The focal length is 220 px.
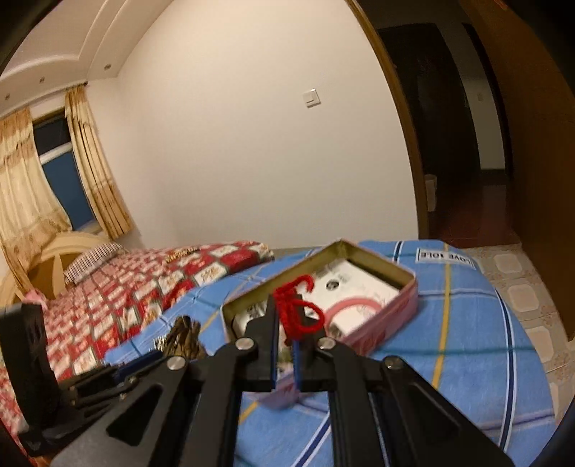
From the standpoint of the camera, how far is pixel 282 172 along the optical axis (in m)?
1.334

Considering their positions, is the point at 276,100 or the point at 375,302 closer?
the point at 375,302

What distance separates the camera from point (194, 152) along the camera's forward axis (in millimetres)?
1555

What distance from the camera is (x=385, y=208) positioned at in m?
1.161

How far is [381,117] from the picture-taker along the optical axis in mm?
907

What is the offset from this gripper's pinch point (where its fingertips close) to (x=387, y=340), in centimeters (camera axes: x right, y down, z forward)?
(10.7, 6.0, 6.0)

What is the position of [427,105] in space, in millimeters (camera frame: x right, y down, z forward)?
(1626, -1551, 1658)

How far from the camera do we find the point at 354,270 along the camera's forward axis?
0.987 feet

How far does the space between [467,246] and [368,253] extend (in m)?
1.369

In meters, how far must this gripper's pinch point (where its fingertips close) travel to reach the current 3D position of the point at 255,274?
0.267

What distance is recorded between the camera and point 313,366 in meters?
0.073

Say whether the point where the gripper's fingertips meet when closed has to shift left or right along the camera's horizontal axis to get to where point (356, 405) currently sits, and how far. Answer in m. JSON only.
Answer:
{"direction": "right", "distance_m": 0.020}

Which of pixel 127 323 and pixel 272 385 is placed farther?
pixel 127 323

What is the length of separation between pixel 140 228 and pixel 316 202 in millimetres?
1861

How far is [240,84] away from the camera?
111.6cm

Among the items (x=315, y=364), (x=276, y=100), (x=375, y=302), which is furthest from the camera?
(x=276, y=100)

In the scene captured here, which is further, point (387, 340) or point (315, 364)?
point (387, 340)

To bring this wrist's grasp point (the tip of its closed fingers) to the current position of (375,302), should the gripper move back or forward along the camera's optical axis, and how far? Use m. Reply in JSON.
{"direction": "forward", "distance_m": 0.103}

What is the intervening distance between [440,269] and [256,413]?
0.269 m

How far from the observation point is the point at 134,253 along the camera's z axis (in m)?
1.235

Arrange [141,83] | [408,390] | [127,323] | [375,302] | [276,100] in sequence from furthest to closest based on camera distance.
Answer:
[141,83]
[276,100]
[127,323]
[375,302]
[408,390]

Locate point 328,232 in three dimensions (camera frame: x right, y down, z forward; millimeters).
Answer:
(314, -84, 1419)

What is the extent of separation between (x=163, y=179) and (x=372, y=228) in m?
1.893

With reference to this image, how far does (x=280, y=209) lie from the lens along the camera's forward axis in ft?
4.889

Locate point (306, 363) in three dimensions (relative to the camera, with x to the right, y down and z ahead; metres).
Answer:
(0.010, 0.045, 0.074)

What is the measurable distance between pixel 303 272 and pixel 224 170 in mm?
1420

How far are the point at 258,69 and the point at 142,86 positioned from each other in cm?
133.7
